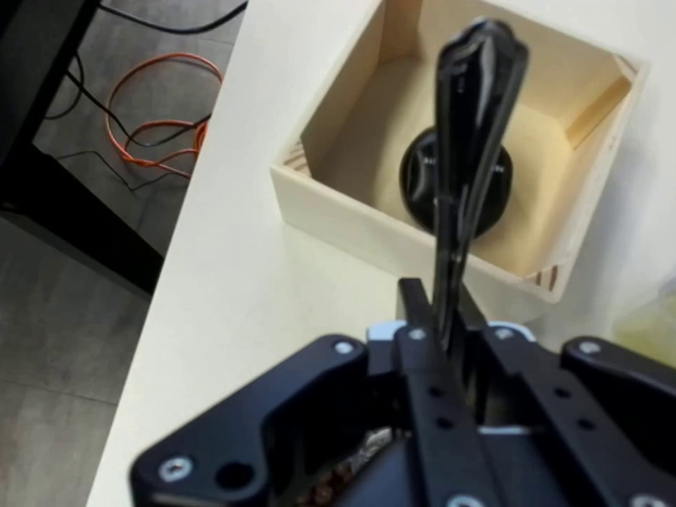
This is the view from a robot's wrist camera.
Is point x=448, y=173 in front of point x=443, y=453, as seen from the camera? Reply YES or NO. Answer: NO
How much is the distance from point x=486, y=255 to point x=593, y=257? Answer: roughly 5.8 centimeters
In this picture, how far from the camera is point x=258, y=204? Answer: roughly 28.4 centimeters
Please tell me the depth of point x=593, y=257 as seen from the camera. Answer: roughly 27.7 centimeters
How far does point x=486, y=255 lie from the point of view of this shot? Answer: roughly 27.4 centimeters
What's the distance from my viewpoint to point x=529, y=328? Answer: roughly 26.5 centimeters
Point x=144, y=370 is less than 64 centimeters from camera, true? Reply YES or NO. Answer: YES
